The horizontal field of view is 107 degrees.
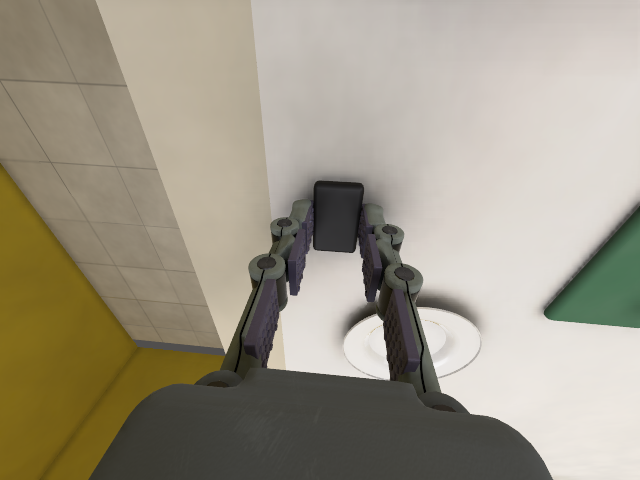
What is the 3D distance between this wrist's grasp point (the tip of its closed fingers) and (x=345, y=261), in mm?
47

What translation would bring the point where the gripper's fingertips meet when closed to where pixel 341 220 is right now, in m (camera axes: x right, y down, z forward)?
(0.004, -0.008, 0.010)

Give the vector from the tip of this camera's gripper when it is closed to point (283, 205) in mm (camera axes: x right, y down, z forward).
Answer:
(-33, -18, 17)

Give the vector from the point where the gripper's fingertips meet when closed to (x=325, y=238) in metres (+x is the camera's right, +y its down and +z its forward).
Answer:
(-0.006, 0.003, 0.019)

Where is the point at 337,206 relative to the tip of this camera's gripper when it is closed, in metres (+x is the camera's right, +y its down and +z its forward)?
(0.001, -0.016, 0.005)

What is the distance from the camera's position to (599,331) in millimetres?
202

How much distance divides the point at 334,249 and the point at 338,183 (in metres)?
0.046

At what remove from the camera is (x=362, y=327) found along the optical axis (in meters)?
0.204

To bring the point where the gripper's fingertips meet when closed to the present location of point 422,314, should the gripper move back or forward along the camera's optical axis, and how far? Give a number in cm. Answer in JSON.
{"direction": "forward", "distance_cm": 4.8}

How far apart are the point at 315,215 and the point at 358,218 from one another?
27 millimetres

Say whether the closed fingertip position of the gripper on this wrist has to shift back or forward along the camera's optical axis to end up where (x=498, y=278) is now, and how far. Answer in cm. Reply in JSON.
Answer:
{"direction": "forward", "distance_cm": 3.8}

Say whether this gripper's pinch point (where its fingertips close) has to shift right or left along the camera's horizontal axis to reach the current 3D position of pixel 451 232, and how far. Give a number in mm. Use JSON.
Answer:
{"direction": "right", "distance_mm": 78}

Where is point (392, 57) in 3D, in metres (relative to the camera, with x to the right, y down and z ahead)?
(0.033, -0.083, 0.108)

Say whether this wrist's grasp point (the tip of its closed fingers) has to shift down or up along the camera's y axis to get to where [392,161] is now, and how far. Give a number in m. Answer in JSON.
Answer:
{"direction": "up", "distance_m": 0.040}

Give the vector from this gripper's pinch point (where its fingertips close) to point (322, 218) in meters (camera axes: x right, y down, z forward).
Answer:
(-0.008, -0.009, 0.010)

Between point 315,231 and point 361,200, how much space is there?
0.119 ft

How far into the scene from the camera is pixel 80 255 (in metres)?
1.364

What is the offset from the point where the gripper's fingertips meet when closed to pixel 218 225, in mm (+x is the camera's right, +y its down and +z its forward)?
(-82, -6, 31)

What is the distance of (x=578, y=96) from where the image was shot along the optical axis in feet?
0.363

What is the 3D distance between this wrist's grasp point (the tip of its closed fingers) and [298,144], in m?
0.054
